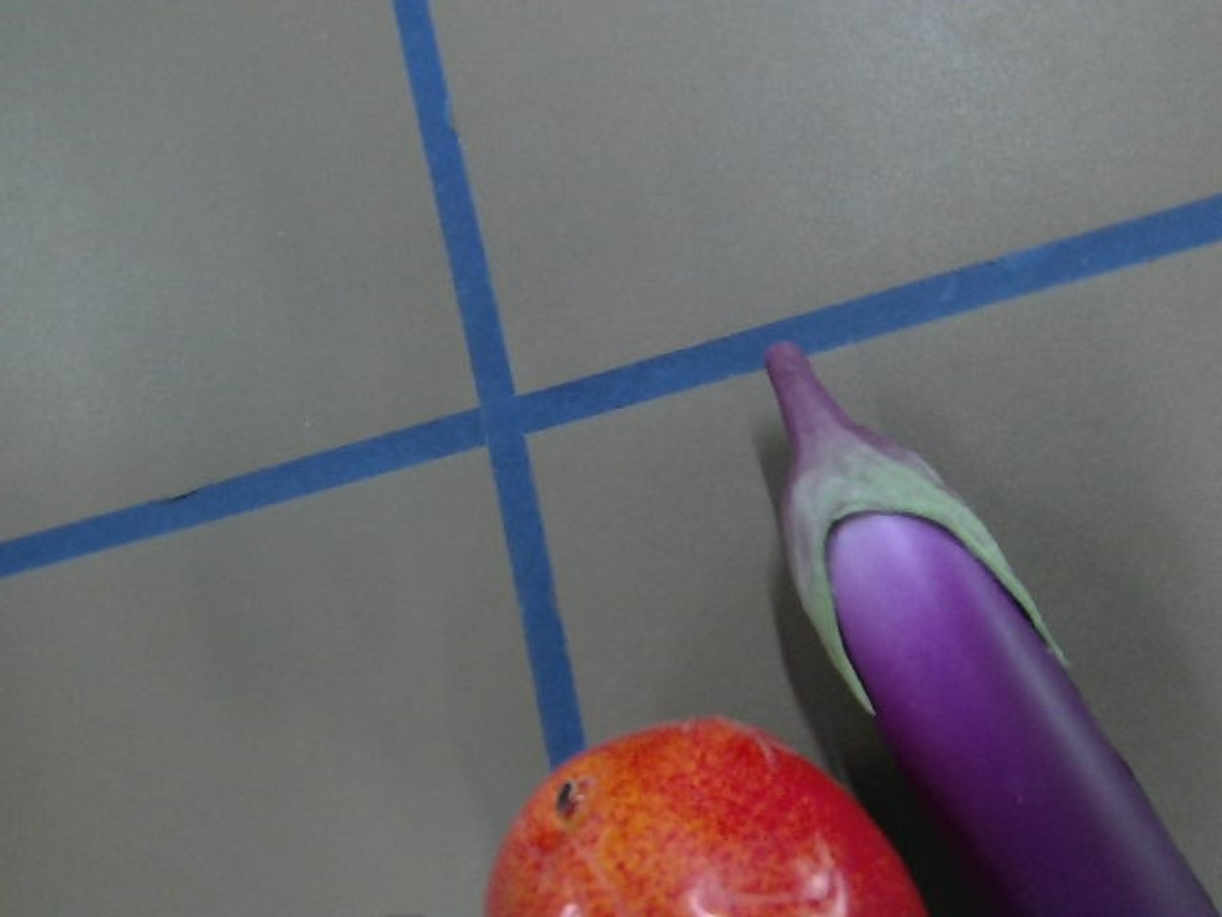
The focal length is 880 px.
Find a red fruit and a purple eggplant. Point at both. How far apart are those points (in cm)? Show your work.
Red fruit: pixel (697, 816), depth ≈ 13.8 cm
Purple eggplant: pixel (930, 629), depth ≈ 15.8 cm
Gap in the image plane ≈ 5.1 cm
Depth gap = 15.8 - 13.8 = 2.0 cm
Straight-line distance = √(gap in the image plane² + depth gap²) = √(5.1² + 2.0²) = 5.5 cm
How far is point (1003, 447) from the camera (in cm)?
19.4
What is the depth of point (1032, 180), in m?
0.199
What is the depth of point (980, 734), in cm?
15.4
